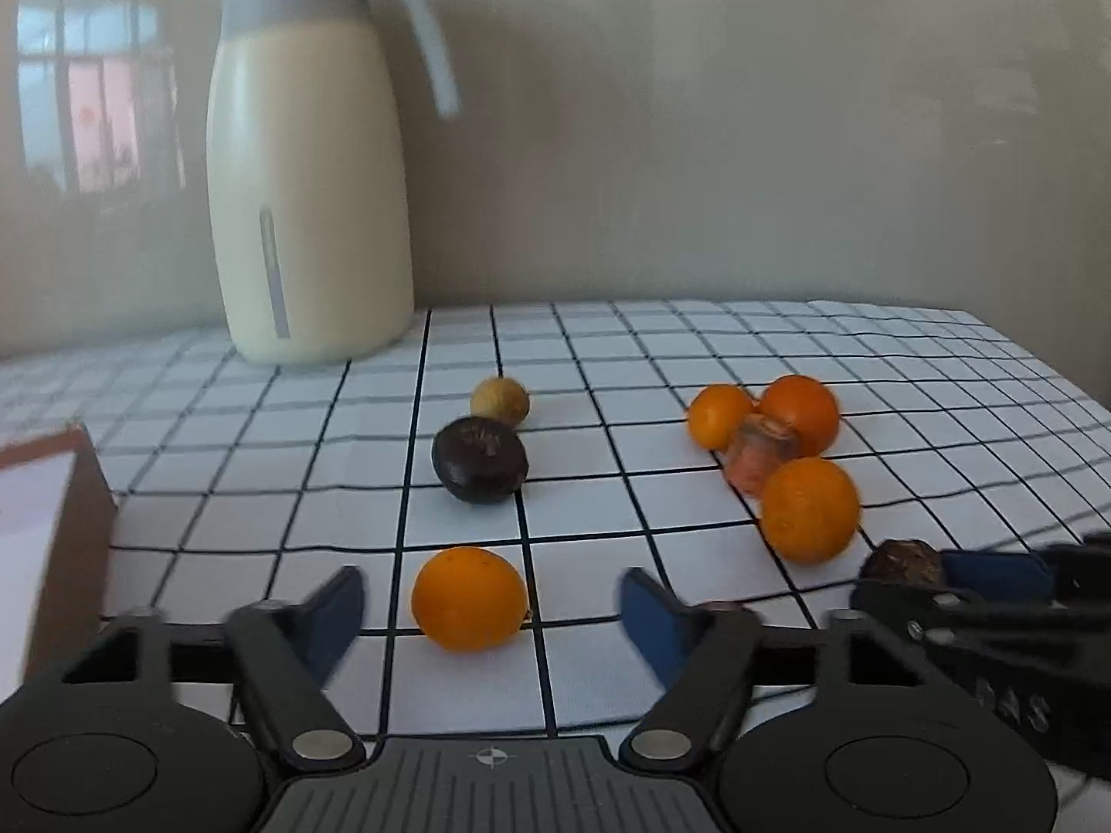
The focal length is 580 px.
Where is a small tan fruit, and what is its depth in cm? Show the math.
Location: (501, 400)
Endpoints: (473, 391), (529, 408)
Size in the image = sqrt((529 - 473)**2 + (408 - 391)**2) = 59 px
Physical size ~ 2.8 cm
Depth = focal length * physical size / size in the image = 580 * 2.8 / 59 = 27.5 cm
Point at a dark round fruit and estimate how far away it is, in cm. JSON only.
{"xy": [480, 459], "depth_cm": 22.9}
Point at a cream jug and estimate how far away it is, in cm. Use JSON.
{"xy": [308, 168], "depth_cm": 29.5}
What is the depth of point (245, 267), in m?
0.32
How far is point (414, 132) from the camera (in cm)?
39.0
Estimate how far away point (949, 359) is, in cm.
36.1
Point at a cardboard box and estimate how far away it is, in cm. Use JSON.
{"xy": [72, 524], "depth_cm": 17.0}
